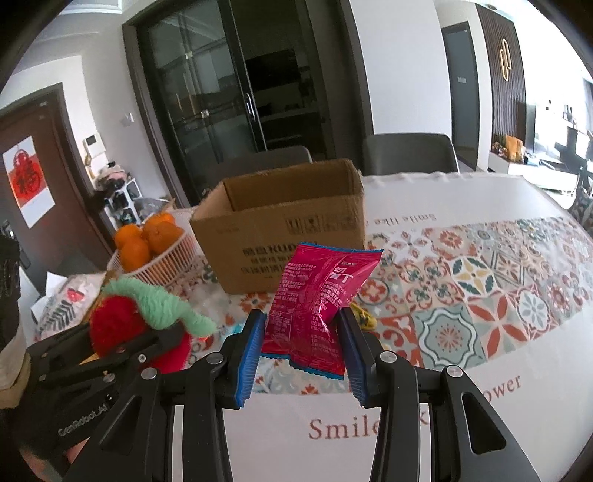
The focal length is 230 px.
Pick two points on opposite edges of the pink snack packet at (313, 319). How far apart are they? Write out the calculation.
True size ≈ 6.9 cm
Edges: (298, 368), (336, 248)
Apparent size = √((336 - 298)² + (368 - 248)²) = 126 px
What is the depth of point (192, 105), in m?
1.247
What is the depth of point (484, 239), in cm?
35.2
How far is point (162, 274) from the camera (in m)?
0.409
